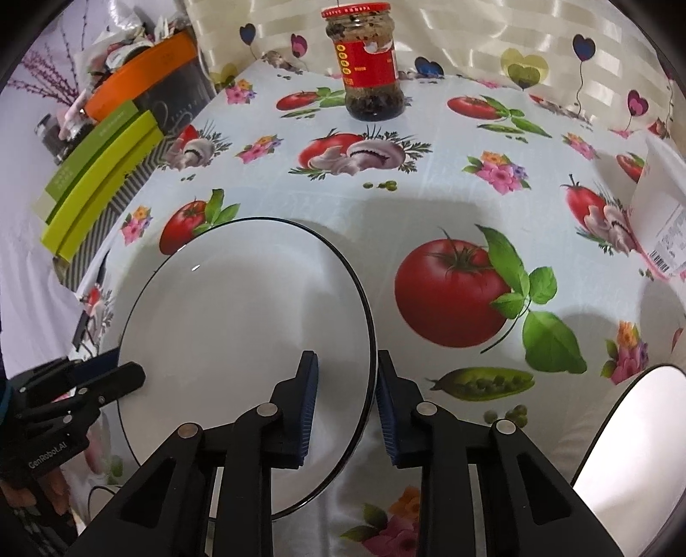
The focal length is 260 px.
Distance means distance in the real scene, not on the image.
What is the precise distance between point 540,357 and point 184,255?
9.21 inches

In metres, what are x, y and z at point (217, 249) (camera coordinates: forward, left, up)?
(0.167, 0.086, 0.029)

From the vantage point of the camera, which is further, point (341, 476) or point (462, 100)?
point (462, 100)

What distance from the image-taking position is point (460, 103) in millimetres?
233

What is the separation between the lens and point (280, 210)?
19.5 centimetres

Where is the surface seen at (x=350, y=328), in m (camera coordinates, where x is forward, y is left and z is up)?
(0.124, -0.004, -0.017)

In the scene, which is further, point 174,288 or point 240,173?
point 240,173

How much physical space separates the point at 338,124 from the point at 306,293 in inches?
8.21

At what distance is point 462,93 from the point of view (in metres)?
0.246

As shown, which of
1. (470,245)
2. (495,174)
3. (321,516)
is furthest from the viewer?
(495,174)

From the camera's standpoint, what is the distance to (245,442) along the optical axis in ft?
0.193

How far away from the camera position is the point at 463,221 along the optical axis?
0.513 feet

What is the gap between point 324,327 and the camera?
13.4 cm

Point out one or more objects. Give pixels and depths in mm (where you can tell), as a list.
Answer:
- plate [240,321]: 151 mm
- printed paper [660,223]
- red-labelled jar [368,64]: 177 mm

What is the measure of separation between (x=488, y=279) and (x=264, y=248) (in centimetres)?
13.7

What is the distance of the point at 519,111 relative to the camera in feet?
0.703

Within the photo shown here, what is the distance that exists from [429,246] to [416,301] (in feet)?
0.124

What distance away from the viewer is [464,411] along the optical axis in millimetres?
109
